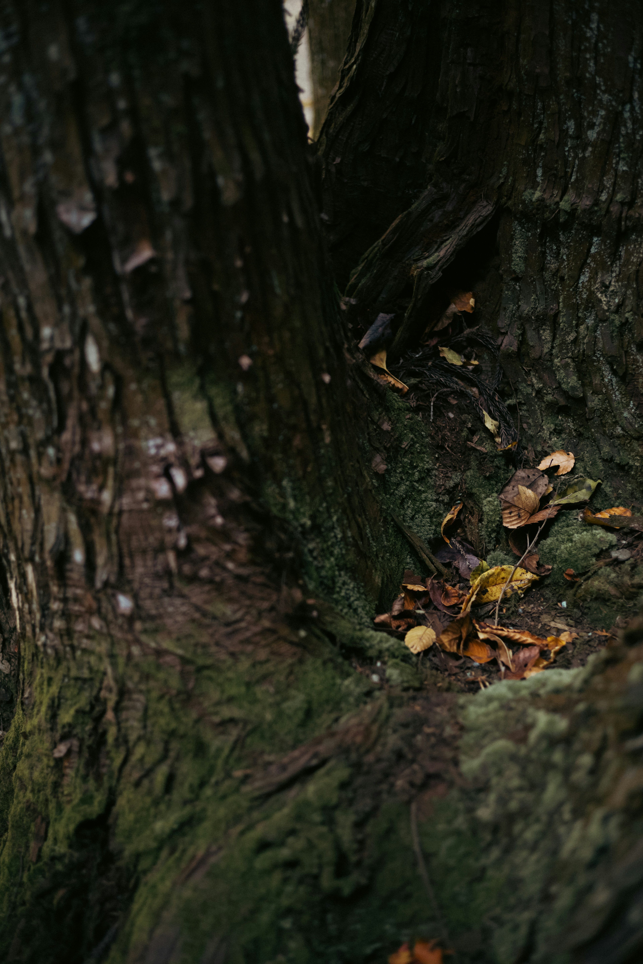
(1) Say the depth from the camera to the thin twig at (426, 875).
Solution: 51.3 cm
